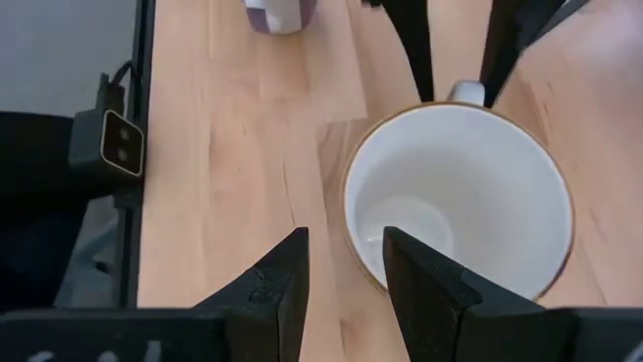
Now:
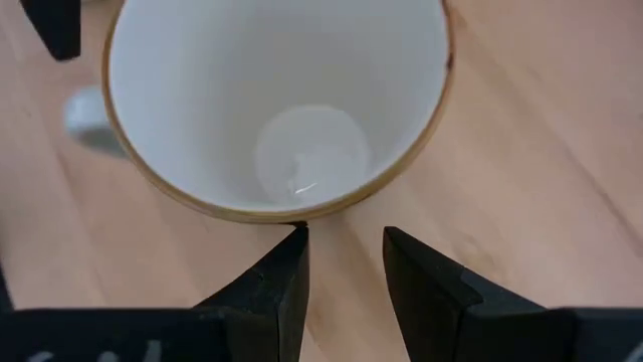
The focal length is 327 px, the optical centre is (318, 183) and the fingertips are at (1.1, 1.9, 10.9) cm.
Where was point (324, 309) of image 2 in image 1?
[359, 329]
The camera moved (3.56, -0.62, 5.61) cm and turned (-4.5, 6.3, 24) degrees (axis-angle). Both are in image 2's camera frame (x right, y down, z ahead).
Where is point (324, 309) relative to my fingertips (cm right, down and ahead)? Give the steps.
Match in image 1: (359, 329)
Lens distortion: small
Corrected for the turn = (359, 329) rotated by (4.5, -6.3, -24) degrees = (371, 277)
Parallax in x = 371 - 324 = 47 px
Pixels from centre = 371 - 318 = 53 px
Depth = (focal length * move right - pixels from centre * move ahead) / parallax = (327 * 3.56 - 53 * 5.61) / 47 = (1164.12 - 297.33) / 47 = 866.79 / 47 = 18.4 cm
Right of the camera = (x - centre x) * depth / focal length = (324 - 318) * 18.4 / 327 = 0.3 cm
Down from the camera = (y - centre y) * depth / focal length = (309 - 183) * 18.4 / 327 = 7.1 cm
Offset = (right, down, depth) - fingertips = (0.3, 7.1, 18.4) - (1.1, 1.9, 10.9) = (-0.8, 5.2, 7.5) cm
Between the fingers? no
